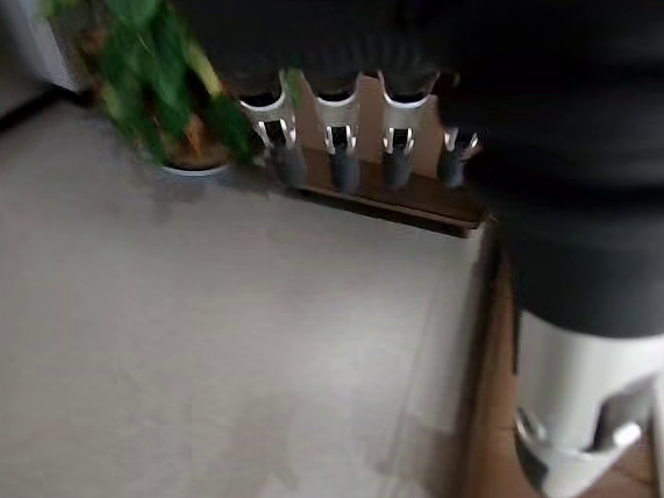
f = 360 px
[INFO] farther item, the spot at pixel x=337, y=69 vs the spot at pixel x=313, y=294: the spot at pixel x=313, y=294
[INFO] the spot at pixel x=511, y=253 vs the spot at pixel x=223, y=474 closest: the spot at pixel x=511, y=253
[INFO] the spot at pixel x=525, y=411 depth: 11.7 cm
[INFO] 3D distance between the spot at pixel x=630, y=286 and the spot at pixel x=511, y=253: 2.6 cm
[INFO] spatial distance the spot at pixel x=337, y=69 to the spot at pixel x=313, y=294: 75.7 cm
